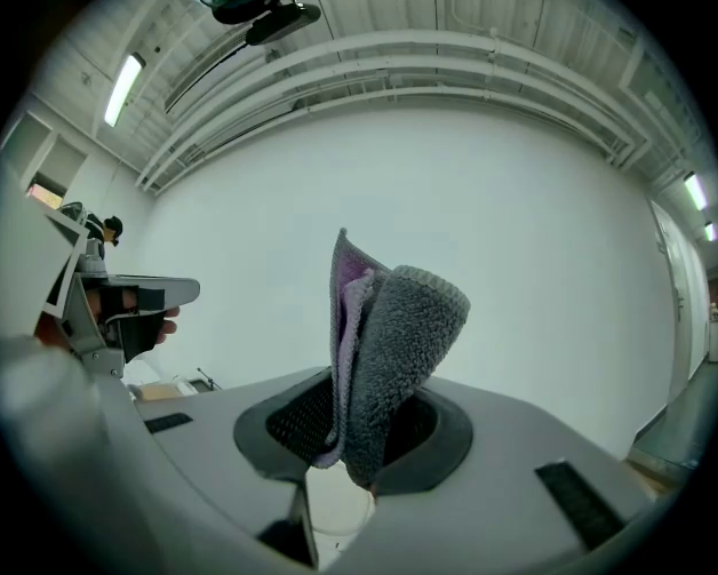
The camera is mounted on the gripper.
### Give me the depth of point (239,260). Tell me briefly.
The camera is 810 mm from point (239,260).

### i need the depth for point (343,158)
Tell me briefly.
833 mm, roughly.

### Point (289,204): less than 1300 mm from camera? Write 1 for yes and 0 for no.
1

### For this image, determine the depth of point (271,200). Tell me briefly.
It's about 866 mm away.

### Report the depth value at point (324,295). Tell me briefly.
The depth is 666 mm.

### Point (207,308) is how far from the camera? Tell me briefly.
It's roughly 792 mm from the lens.

